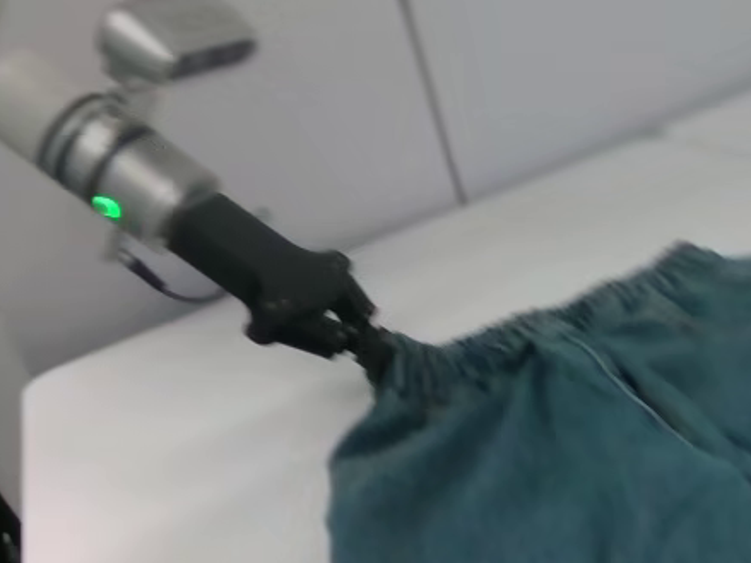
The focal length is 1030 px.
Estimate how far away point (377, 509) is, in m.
0.498
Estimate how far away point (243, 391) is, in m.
0.685
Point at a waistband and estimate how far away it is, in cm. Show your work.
Location: (520, 336)
Endpoints: (385, 374), (699, 280)
Apparent size = sqrt((699 - 385)^2 + (374 - 280)^2) = 328 px
Real size: about 19.1 cm
Depth = focal length * real size / apparent size = 1030 * 19.1 / 328 = 60.0 cm
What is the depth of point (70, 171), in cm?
55.5
